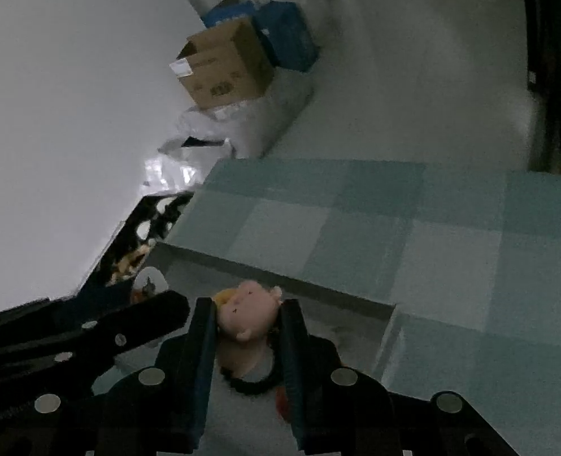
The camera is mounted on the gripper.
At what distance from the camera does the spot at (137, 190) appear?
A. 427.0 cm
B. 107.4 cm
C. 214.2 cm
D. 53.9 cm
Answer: B
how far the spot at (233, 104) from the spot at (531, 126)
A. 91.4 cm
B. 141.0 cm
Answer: A
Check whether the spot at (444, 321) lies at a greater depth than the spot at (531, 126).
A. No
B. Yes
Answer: A
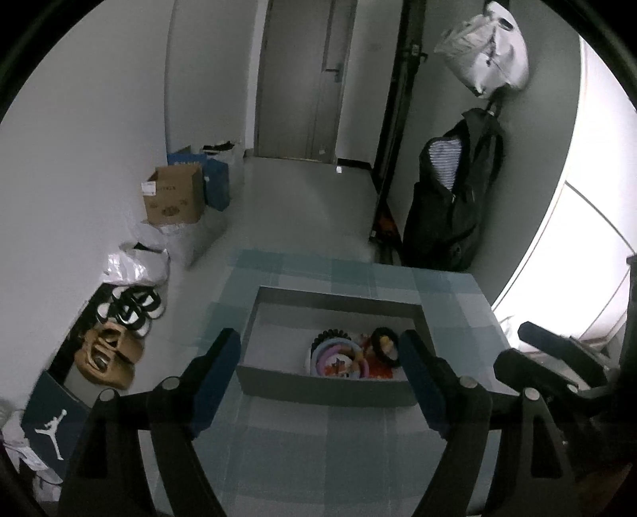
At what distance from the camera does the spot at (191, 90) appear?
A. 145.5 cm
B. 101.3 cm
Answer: B
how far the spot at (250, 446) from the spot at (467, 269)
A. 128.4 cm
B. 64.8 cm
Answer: B
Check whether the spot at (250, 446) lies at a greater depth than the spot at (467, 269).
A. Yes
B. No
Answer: B
